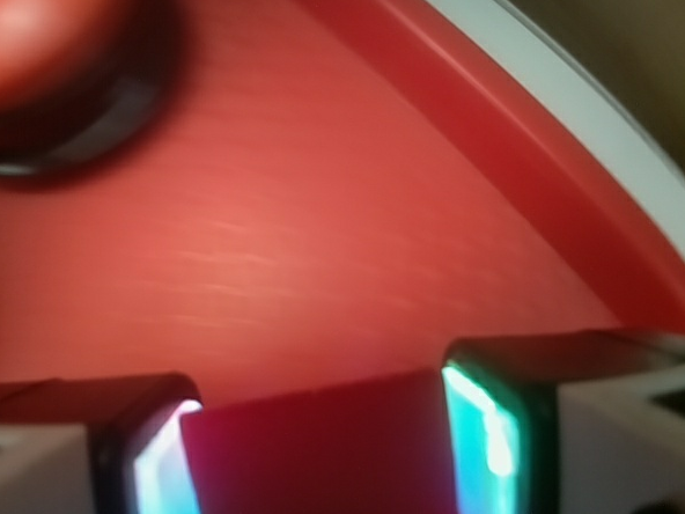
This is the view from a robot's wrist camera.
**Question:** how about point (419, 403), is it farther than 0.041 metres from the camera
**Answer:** yes

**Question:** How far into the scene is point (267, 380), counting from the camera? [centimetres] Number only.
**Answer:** 9

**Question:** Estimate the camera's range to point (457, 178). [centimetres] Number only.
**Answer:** 11

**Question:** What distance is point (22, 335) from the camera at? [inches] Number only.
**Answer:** 3

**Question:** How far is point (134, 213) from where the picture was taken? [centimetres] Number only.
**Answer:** 10

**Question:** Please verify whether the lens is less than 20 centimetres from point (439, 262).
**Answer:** yes

